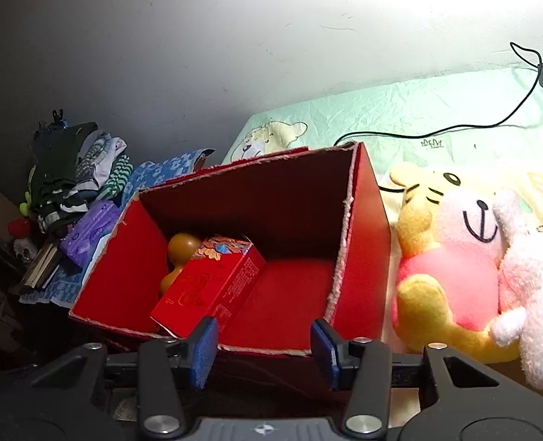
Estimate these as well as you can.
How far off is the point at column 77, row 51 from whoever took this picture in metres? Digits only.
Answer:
0.691
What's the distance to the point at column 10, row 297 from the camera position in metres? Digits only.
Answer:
0.962
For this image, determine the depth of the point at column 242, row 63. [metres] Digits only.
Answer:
0.638
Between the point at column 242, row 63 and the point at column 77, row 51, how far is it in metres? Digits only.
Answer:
0.444
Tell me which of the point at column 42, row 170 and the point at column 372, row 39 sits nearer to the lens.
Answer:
point at column 372, row 39
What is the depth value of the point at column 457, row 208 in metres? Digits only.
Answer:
0.240
